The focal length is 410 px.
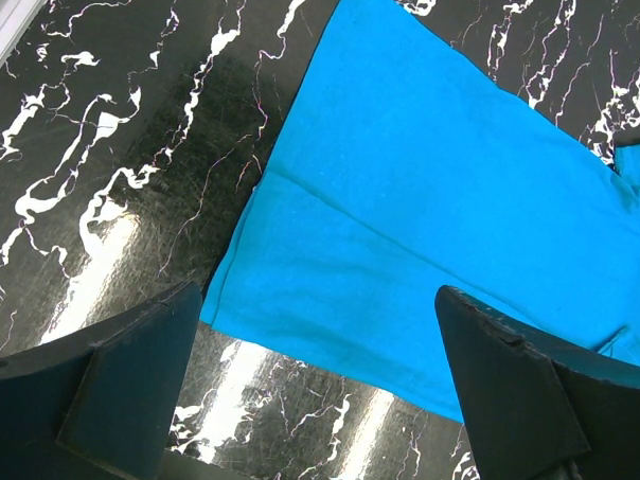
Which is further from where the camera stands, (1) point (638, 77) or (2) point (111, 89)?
(1) point (638, 77)

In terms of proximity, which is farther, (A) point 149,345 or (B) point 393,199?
(B) point 393,199

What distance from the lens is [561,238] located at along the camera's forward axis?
0.427m

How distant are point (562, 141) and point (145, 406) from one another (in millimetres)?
463

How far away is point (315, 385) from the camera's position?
347mm

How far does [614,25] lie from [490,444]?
537 mm

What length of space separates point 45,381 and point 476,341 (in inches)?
3.93

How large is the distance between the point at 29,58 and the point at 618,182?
0.559m

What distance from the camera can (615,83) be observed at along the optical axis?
454 millimetres

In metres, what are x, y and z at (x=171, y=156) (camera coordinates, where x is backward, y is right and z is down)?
(-0.312, -0.112, -0.063)

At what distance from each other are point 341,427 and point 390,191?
210 mm

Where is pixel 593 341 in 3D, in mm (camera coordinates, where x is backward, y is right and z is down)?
(-439, 296, 110)

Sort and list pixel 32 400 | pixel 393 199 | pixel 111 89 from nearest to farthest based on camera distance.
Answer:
pixel 32 400
pixel 111 89
pixel 393 199

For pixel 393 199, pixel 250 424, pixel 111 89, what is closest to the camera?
pixel 111 89

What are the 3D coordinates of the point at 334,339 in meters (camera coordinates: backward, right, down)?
(-0.348, 0.012, 0.084)

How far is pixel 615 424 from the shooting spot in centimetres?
6.1

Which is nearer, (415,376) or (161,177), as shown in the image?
(161,177)

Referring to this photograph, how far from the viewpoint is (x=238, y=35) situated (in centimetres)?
32.7

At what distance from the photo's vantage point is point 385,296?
1.192 feet

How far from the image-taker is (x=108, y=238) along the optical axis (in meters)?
0.298

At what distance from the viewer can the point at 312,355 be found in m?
0.341

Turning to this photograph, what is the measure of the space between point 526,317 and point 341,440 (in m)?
0.219

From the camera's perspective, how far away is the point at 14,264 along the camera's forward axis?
280mm
